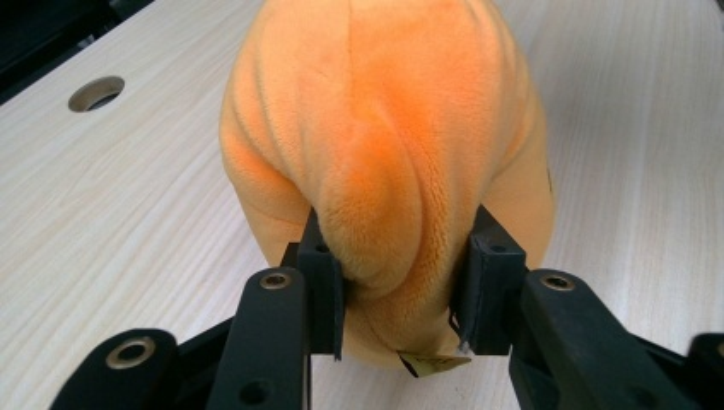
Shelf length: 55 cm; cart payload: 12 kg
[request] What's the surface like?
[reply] Pale, with a wood grain
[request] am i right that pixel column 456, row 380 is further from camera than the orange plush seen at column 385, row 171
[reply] Yes.
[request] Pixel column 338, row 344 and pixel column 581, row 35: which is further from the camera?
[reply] Pixel column 581, row 35.
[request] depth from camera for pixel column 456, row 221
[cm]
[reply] 8.2 centimetres.
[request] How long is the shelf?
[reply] The shelf is 55 cm long.
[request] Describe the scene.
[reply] A black two-jaw gripper is closed around part of a fuzzy orange plush item, with a small tag showing near the bottom. Behind it is a pale wood-grain surface with a round hole at the upper left. Something dark is visible in the top left corner.
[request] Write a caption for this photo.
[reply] A black gripper squeezes a soft orange plush item.
